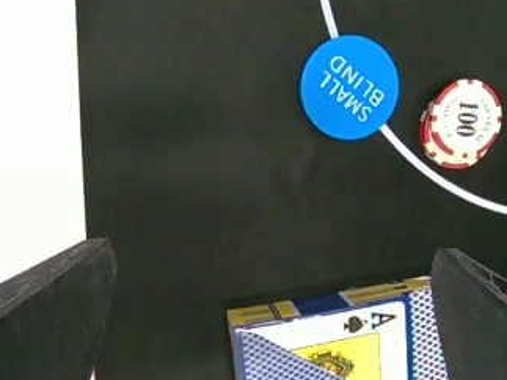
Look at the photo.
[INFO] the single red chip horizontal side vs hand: right
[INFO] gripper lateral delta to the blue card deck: right by 26mm
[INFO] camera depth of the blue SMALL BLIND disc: 300mm
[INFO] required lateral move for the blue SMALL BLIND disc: right
